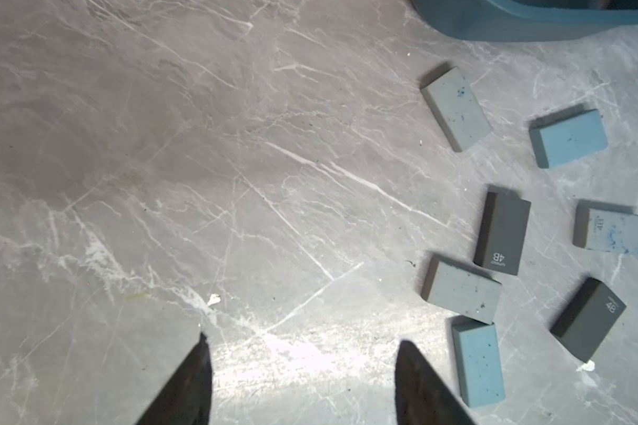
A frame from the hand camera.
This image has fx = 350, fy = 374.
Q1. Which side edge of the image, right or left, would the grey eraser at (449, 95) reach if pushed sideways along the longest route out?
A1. left

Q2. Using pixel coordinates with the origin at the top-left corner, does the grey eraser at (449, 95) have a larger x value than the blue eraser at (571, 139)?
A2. no

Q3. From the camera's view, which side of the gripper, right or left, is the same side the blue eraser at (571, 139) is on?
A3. right

